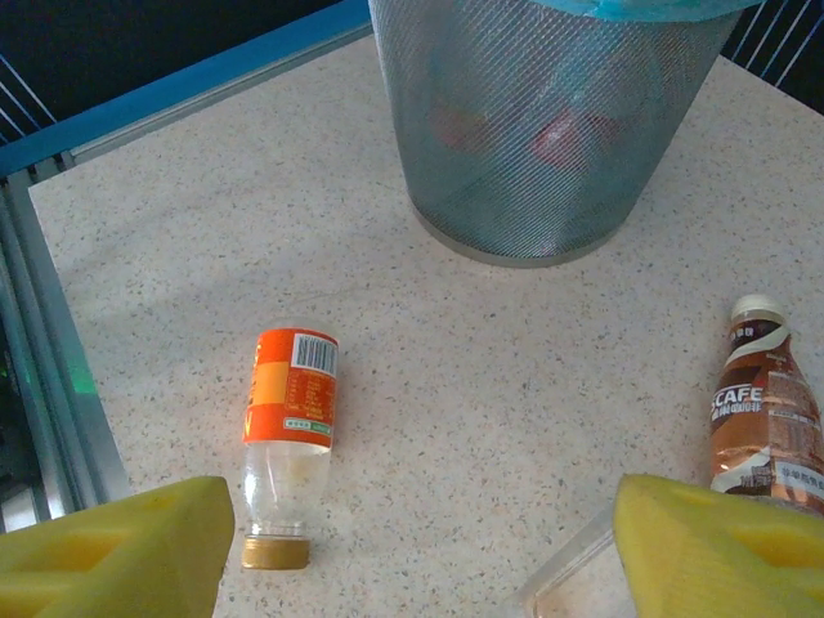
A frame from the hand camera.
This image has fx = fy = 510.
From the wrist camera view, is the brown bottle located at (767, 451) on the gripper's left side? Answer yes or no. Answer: No
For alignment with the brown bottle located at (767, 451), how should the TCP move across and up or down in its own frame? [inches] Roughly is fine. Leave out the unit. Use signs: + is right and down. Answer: (8, 5)
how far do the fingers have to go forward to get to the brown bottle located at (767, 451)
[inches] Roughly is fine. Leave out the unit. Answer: 6
